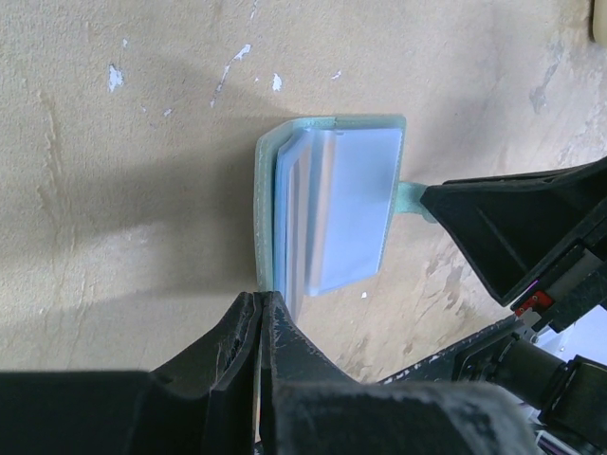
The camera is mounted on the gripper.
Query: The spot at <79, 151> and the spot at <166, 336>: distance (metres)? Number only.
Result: 0.097
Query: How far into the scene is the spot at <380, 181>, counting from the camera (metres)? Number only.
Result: 0.222
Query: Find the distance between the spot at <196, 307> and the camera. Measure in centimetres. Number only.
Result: 20.1
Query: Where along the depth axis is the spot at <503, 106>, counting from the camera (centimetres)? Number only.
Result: 32.0
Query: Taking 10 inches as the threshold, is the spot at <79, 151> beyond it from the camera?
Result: No.
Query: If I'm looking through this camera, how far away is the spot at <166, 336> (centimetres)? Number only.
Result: 19.5
